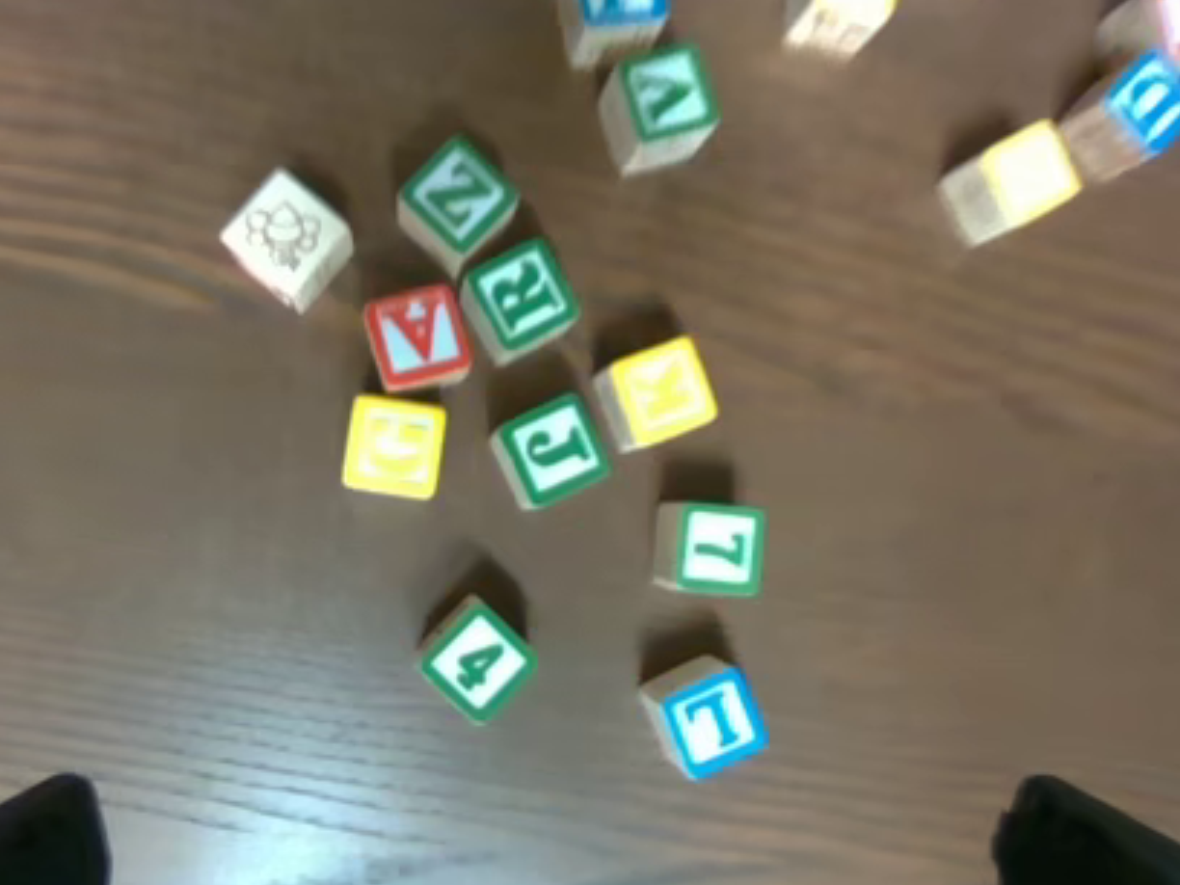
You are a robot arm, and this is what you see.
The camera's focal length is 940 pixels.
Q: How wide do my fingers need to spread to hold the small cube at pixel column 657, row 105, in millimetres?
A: Something like 39 mm.
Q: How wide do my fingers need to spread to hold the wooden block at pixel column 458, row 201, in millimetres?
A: Something like 34 mm.
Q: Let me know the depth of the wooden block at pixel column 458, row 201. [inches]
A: 12.2 in or so.
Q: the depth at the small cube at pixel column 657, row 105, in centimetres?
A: It's 31.9 cm away.
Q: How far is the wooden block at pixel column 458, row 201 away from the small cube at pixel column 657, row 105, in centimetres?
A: roughly 7.7 cm
